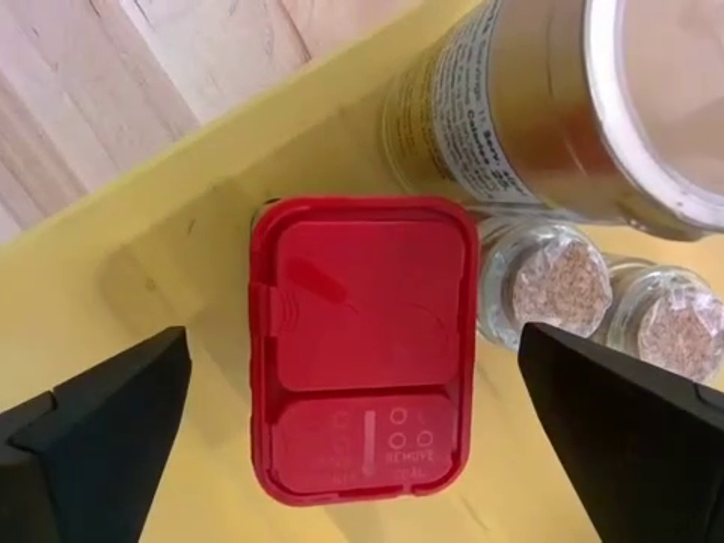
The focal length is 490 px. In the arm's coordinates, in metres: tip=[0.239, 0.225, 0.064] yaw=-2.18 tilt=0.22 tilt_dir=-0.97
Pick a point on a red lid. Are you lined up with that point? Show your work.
Red lid: at (361, 355)
Going straight down, the gripper lands at: (368, 352)
Error right in the image ≈ -0.004 m
Error up in the image ≈ 0.002 m
Image right, in the arm's axes = (cos(yaw), sin(yaw)) = (cos(-2.18), sin(-2.18)) = (-0.572, -0.820)
Image up, in the arm's axes = (-sin(yaw), cos(yaw)) = (0.820, -0.572)
Move = error right × image right + error up × image up = -0.004 × (-0.572, -0.820) + 0.002 × (0.820, -0.572) = (0.004, 0.002) m
New position = tip + move = (0.239, 0.225) + (0.004, 0.002) = (0.243, 0.227) m
Distance to move = √(0.004² + 0.002²) = 0.004 m
Lined up (within 0.02 m)? 0.004 < 0.02, so yes
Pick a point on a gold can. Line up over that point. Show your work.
Gold can: at (596, 104)
Going straight down, the gripper lands at: (368, 352)
Error right in the image ≈ 0.025 m
Error up in the image ≈ 0.047 m
Image right, in the arm's axes = (cos(yaw), sin(yaw)) = (cos(-2.18), sin(-2.18)) = (-0.572, -0.820)
Image up, in the arm's axes = (-sin(yaw), cos(yaw)) = (0.820, -0.572)
Move = error right × image right + error up × image up = 0.025 × (-0.572, -0.820) + 0.047 × (0.820, -0.572) = (0.024, -0.047) m
New position = tip + move = (0.239, 0.225) + (0.024, -0.047) = (0.263, 0.178) m
Distance to move = √(0.024² + (-0.047)²) = 0.053 m
Lined up before the move (within 0.02 m)? 0.053 ≥ 0.02, so no
